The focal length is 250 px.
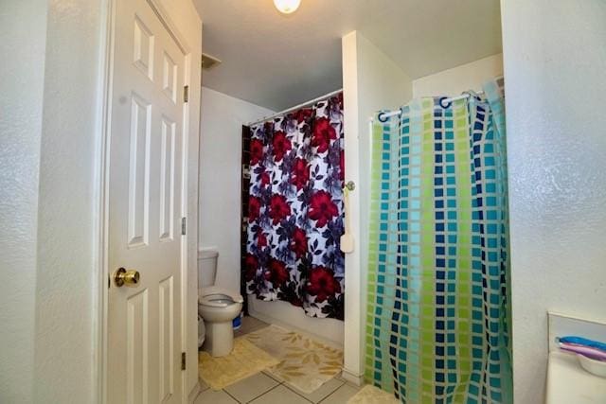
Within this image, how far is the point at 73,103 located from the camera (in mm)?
701

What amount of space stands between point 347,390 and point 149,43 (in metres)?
2.12

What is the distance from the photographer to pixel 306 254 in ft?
7.22

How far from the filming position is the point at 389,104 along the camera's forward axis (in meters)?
2.03

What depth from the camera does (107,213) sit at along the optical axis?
80 centimetres

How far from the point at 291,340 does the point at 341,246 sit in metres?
1.08

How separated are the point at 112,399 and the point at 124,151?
829 mm

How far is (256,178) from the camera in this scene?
2.70m

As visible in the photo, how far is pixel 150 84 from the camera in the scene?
1.07 m

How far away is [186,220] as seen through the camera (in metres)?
1.39

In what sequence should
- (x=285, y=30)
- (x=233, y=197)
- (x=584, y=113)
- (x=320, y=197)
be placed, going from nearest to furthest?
(x=584, y=113), (x=285, y=30), (x=320, y=197), (x=233, y=197)

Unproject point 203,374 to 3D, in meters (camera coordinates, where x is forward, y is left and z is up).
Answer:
(1.71, 0.67, -1.16)

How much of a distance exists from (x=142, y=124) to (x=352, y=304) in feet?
5.06

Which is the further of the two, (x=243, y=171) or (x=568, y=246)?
(x=243, y=171)

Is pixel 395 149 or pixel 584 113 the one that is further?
pixel 395 149

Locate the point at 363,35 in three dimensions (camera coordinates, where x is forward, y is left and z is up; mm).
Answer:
(1797, -424, 1175)

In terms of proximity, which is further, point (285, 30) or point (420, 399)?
point (285, 30)

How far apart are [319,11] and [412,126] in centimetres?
91

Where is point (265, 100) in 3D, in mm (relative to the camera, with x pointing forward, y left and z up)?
(2848, 418, 1132)

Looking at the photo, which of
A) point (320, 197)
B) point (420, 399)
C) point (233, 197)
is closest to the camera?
point (420, 399)

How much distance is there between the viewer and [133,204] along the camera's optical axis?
958 mm

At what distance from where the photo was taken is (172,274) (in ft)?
4.12

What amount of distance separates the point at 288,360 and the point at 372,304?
2.63 ft
